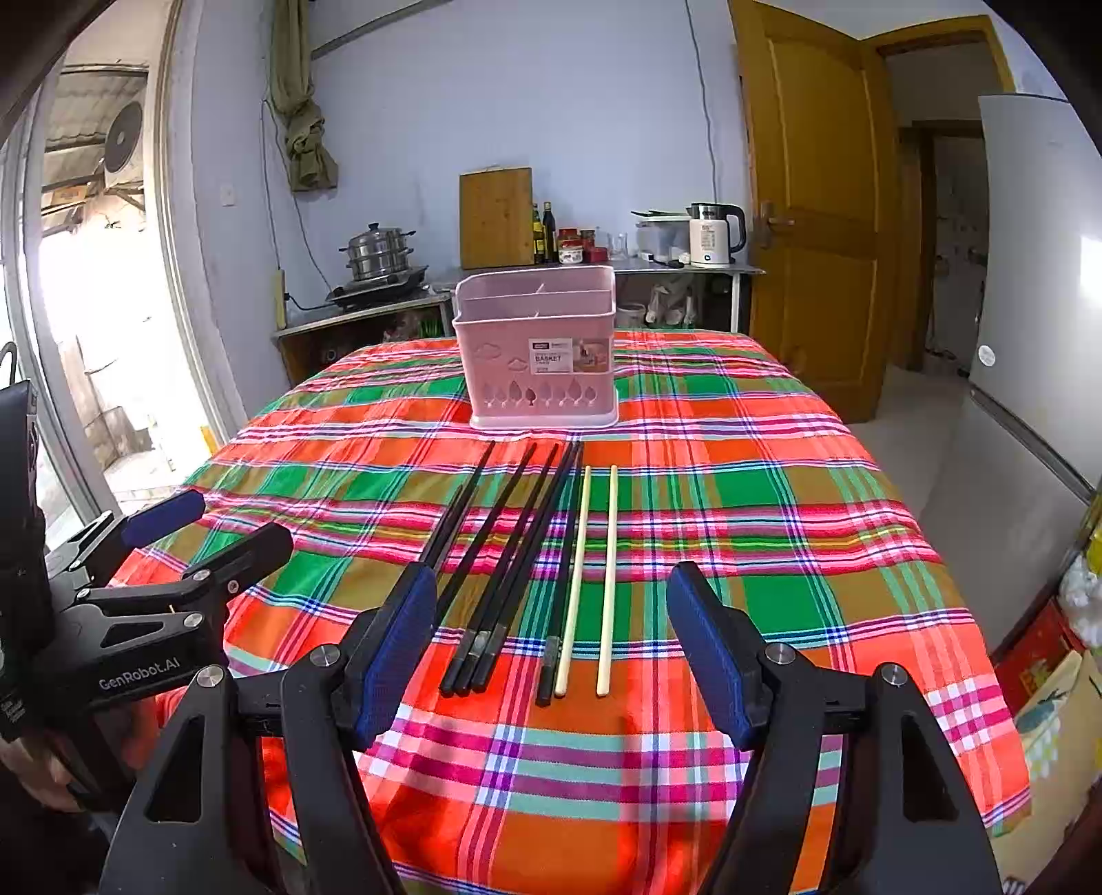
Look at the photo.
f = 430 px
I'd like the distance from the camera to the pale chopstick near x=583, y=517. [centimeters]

28.5 centimeters

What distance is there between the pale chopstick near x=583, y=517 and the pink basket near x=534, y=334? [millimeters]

170 millimeters

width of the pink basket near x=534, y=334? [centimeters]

13.8 centimeters

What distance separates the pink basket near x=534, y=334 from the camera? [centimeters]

35.9 centimeters

